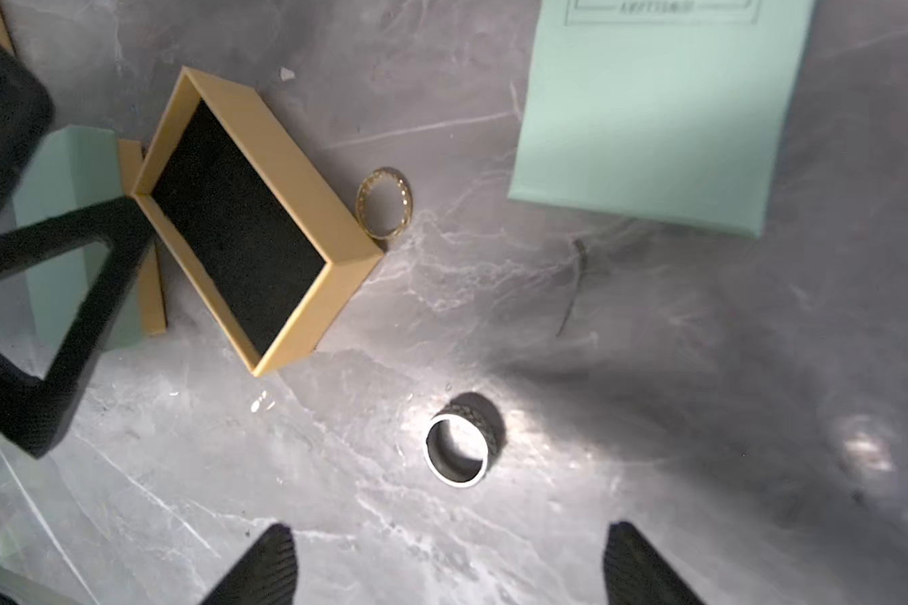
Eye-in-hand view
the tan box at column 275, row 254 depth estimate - 0.138 m
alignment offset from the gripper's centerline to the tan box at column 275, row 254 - left 0.050 m / up 0.036 m
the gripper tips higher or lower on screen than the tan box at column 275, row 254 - lower
